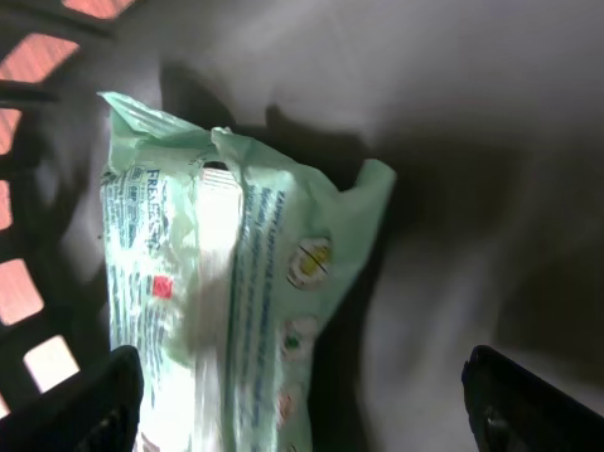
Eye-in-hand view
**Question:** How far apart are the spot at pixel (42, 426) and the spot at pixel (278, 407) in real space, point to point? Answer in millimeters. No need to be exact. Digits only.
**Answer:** 48

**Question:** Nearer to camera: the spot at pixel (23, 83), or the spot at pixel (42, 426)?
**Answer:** spot at pixel (42, 426)

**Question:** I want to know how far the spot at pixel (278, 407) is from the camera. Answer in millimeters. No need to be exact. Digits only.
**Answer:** 93

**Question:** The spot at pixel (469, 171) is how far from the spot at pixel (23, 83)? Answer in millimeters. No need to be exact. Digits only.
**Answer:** 113

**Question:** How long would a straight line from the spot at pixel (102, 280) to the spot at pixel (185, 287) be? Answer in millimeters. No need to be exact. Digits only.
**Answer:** 63

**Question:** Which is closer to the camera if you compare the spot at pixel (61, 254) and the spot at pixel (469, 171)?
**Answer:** spot at pixel (469, 171)

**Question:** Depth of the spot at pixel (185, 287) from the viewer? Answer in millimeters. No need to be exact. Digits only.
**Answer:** 93

